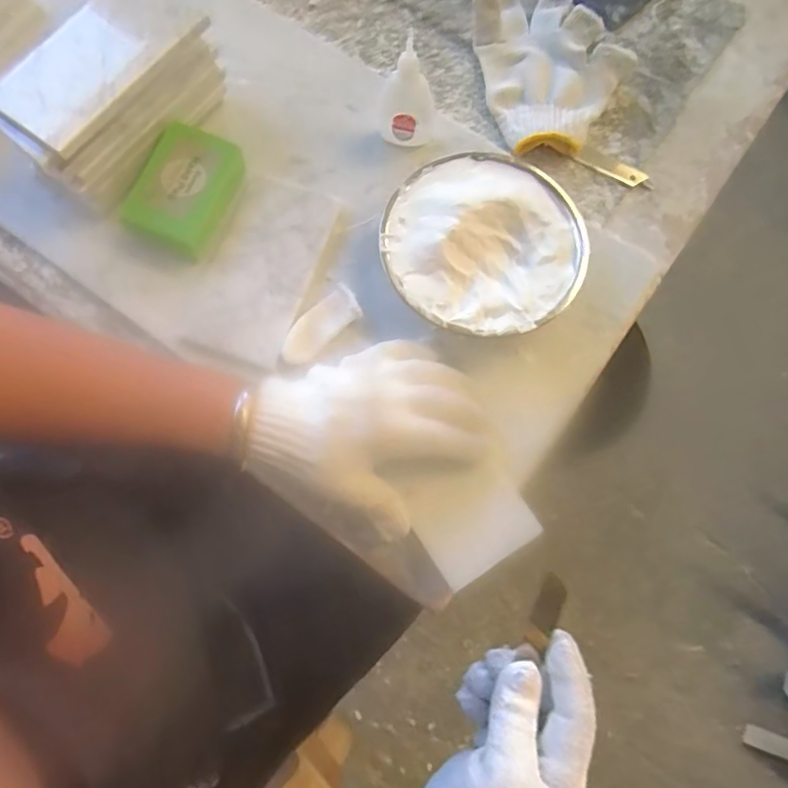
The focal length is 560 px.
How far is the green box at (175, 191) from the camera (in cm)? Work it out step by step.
Edge pixels: (216, 135), (160, 244)
Real span ≈ 9.3 cm
Span in pixels = sqrt((216 - 160)^2 + (244 - 135)^2) = 123 px
Distance = focal length * real span / span in pixels = 560 * 9.3 / 123 = 42.3 cm
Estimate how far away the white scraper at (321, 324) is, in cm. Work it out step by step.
Edge pixels: (282, 359), (354, 293)
Real span ≈ 7.3 cm
Span in pixels = sqrt((354 - 282)^2 + (359 - 293)^2) = 98 px
Distance = focal length * real span / span in pixels = 560 * 7.3 / 98 = 41.7 cm
